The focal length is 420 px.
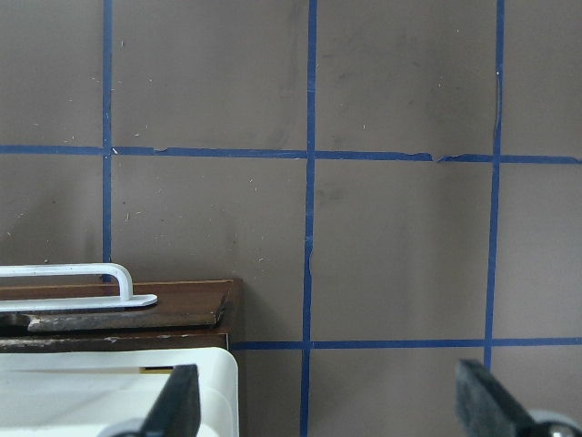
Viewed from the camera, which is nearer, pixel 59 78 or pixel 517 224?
pixel 59 78

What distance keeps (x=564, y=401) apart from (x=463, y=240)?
0.863ft

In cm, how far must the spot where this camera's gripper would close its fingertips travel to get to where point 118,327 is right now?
22.7

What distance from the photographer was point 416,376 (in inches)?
21.52

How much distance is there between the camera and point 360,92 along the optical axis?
0.523m

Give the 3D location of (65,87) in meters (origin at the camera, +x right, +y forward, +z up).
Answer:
(-0.269, 0.498, 0.156)

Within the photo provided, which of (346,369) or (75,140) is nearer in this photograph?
(75,140)

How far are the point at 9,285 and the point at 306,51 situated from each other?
0.456 m

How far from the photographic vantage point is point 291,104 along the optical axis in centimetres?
51.8

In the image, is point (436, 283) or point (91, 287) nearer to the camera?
point (91, 287)

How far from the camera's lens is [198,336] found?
1.026 ft

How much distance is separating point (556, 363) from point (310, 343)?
331 mm

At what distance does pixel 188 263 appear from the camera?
519 mm

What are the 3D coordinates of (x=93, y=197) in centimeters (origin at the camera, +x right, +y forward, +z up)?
(-23.9, 50.6, 2.7)

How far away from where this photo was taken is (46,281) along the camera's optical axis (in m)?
0.510

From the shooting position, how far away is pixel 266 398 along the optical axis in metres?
0.533

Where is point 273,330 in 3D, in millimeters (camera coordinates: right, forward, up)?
(-24, 530, -138)

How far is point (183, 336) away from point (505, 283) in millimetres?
429

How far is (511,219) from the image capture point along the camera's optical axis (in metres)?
0.546

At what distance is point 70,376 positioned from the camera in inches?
10.68

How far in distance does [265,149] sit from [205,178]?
8.2 centimetres

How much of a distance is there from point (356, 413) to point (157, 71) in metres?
0.493

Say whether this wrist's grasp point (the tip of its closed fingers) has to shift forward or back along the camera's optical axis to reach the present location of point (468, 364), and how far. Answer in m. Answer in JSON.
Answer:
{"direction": "back", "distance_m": 0.022}

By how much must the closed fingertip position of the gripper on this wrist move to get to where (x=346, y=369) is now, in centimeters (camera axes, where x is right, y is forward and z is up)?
(5.7, 37.9, -13.3)

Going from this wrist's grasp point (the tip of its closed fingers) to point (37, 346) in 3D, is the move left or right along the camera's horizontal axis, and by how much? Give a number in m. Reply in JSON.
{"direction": "left", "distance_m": 0.195}
